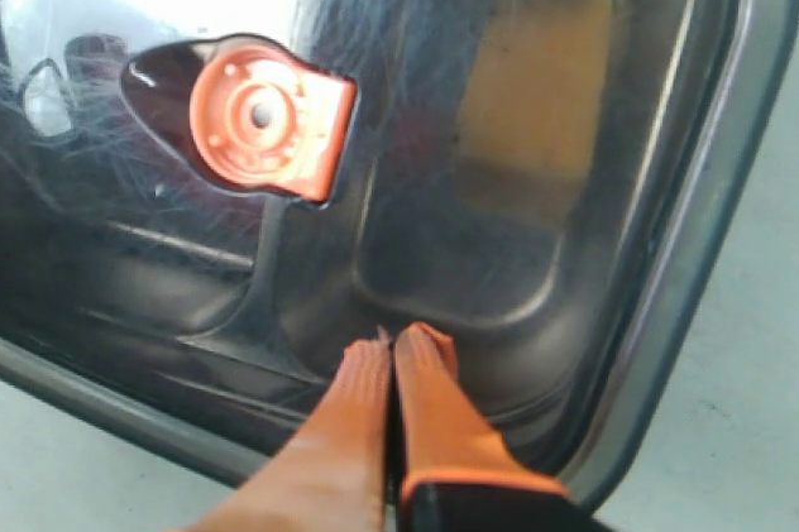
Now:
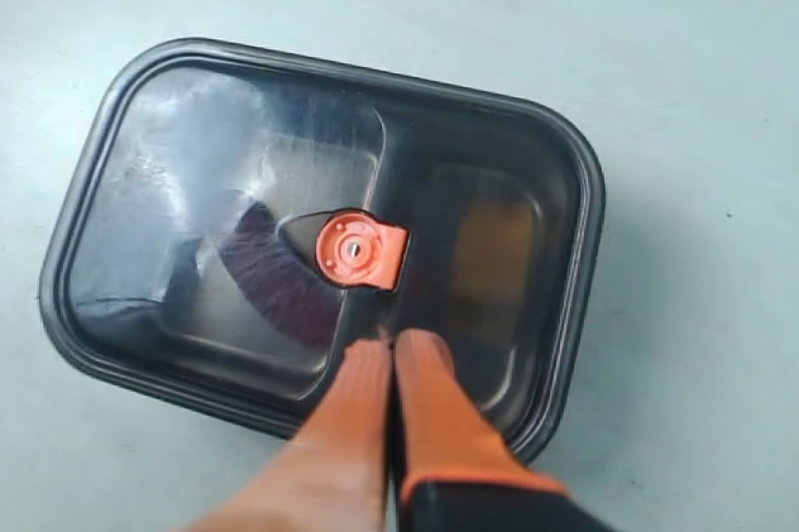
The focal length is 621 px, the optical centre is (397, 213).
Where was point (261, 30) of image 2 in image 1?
out of view
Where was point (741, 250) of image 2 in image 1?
out of view
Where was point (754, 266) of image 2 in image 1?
out of view
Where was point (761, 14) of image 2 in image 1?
out of view
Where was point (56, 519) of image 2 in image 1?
out of view
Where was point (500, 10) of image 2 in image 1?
out of view
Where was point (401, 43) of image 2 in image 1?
out of view
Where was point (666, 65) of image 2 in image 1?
out of view
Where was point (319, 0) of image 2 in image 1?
out of view
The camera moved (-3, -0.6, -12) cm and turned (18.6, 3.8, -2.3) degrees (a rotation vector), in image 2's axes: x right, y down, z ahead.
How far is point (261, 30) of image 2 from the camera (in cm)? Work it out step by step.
Same point in image 1: out of view, so can't triangulate
Depth ≈ 35.8 cm
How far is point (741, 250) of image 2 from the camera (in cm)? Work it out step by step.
Same point in image 1: out of view, so can't triangulate
Depth ≈ 29.6 cm
